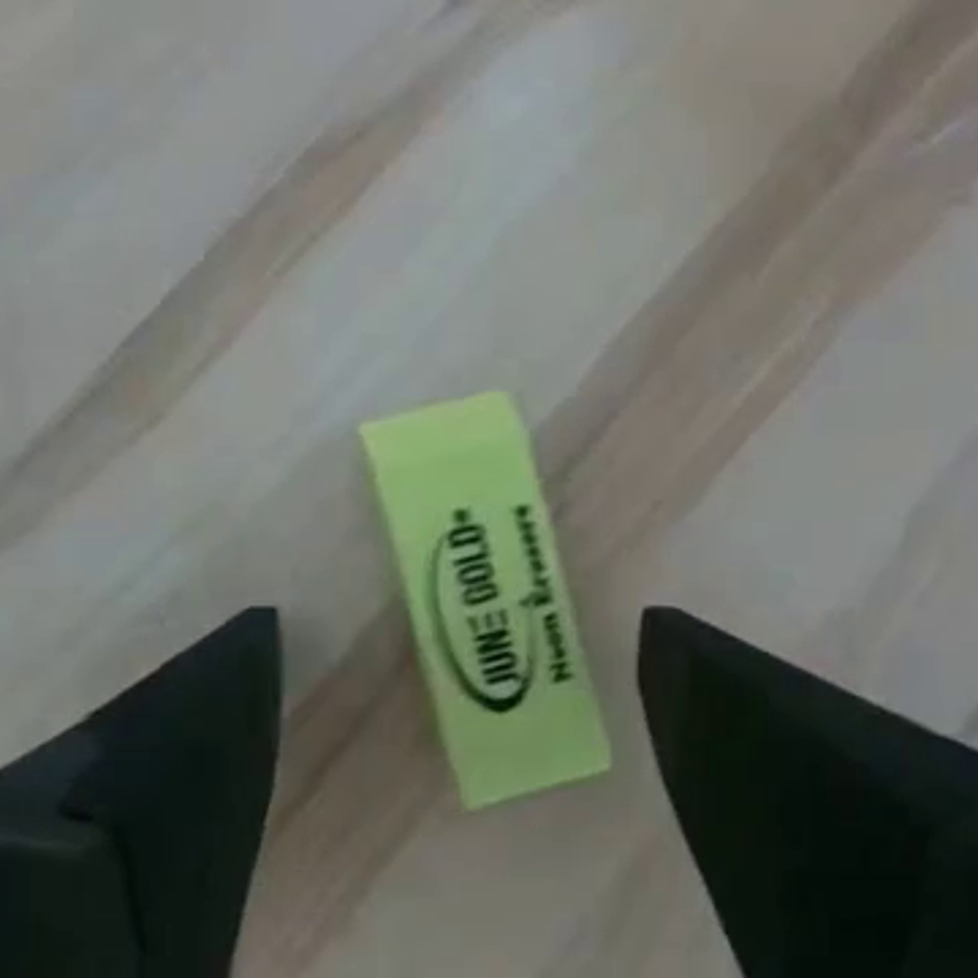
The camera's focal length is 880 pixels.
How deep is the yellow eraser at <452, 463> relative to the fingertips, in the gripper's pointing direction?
In the gripper's forward direction, the gap from the tips to the yellow eraser at <452, 463> measures 0.9 cm.
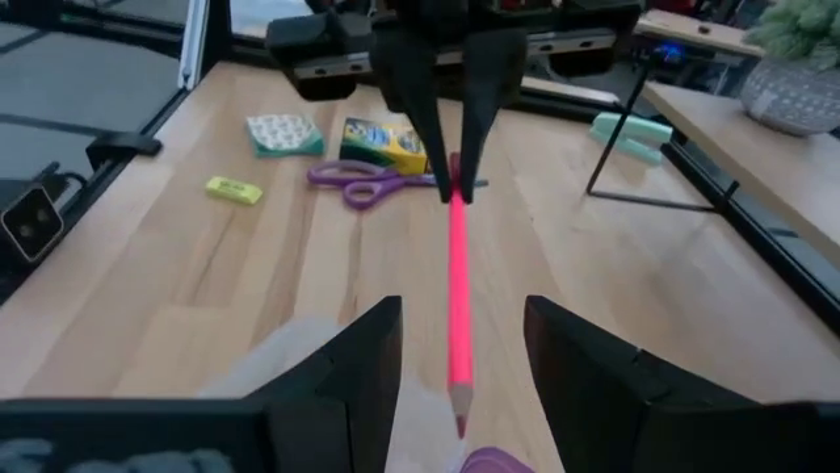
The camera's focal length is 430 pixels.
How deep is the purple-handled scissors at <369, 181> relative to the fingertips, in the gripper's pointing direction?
In the gripper's forward direction, the gap from the tips to the purple-handled scissors at <369, 181> measures 34.9 cm.
